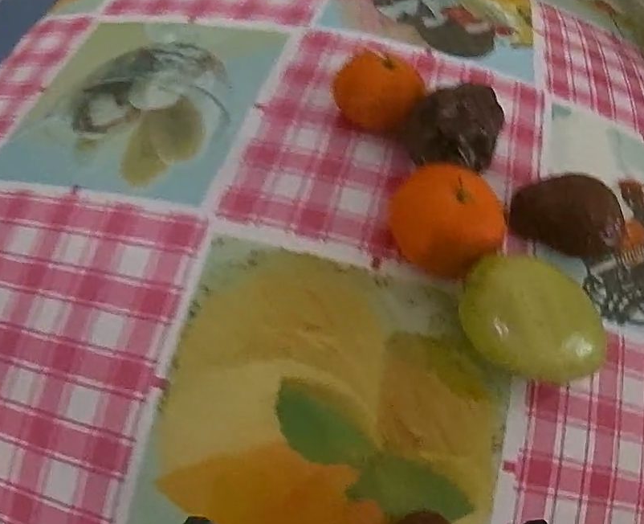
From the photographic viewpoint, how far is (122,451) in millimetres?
138

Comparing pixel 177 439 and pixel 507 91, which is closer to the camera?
pixel 177 439

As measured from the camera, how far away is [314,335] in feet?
0.53

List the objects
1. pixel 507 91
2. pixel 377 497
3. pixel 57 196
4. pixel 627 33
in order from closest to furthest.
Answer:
pixel 377 497 → pixel 57 196 → pixel 507 91 → pixel 627 33

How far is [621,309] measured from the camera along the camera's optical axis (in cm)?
17.7

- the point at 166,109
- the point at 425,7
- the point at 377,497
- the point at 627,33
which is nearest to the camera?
the point at 377,497

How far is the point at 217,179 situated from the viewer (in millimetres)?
189

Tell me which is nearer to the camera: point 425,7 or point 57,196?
point 57,196

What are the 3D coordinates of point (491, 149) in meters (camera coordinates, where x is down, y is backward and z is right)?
(-0.045, -0.178, 0.062)

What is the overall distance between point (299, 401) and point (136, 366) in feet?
0.18

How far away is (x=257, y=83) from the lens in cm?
21.6

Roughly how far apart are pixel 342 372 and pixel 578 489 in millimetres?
93

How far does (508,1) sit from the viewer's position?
0.909ft

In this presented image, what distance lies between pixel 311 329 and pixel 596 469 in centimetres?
11.3

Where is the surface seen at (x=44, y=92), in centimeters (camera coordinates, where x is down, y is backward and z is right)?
(-9.5, -21.5, -13.9)

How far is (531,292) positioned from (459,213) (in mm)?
34

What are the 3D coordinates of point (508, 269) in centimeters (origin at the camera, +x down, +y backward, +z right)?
(0.1, -14.1, 5.5)

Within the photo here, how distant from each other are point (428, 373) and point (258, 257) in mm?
71

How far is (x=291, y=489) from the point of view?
0.14 metres

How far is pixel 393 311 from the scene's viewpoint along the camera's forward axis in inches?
6.58

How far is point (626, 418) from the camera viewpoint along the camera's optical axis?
0.506 feet

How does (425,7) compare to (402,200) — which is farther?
(425,7)

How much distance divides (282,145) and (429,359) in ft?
0.34
